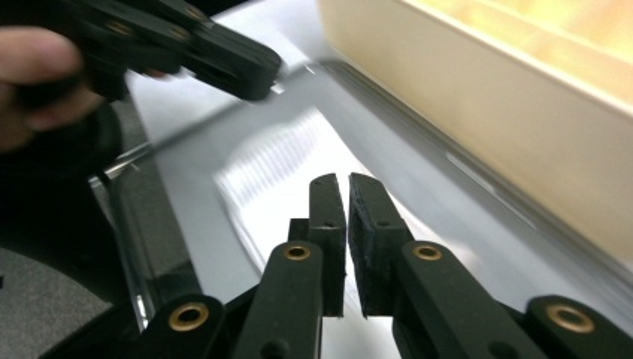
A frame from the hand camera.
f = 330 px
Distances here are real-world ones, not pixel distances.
- What is the distance between pixel (429, 59) and pixel (587, 299), measured point to point? Answer in a sentence.
- It's about 5.5 inches.
- Identify whichever of pixel (57, 198) and pixel (621, 157) lies farther from the camera. Answer in a sentence.
- The more distant is pixel (57, 198).
- Check which of pixel (429, 59) and pixel (587, 299) is farther from the camera. Answer in a sentence.
- Pixel (429, 59) is the farther one.
- what's the real distance pixel (57, 198) to pixel (345, 138)
Tell me briefly.
- About 10.3 inches.
- Is pixel (303, 133) more than 5 inches from where the picture was taken? (yes/no)
- Yes.
- depth of pixel (345, 138)
Answer in a sentence.
- It's roughly 8.8 inches from the lens.
